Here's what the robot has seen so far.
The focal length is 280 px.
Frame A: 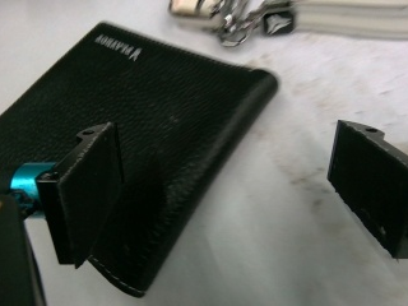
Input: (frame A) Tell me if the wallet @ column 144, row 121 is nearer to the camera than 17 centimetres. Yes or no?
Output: Yes
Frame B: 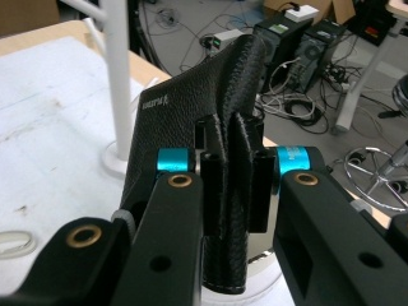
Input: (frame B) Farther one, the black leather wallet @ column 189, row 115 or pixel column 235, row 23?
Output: Pixel column 235, row 23
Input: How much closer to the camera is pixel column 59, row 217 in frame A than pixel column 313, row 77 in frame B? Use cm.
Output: 153.5 centimetres
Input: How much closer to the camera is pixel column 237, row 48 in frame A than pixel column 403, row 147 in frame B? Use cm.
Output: 83.5 centimetres
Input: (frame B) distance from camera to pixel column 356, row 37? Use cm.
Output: 233.0 centimetres
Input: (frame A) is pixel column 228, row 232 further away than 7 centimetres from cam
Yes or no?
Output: Yes
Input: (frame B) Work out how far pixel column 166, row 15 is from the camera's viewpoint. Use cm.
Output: 212.0 centimetres
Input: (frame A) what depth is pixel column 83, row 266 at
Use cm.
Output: 10.8 centimetres
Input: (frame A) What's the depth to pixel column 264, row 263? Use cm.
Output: 9.5 centimetres
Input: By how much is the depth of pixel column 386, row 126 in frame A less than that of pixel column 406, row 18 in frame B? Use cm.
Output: 84.4 centimetres
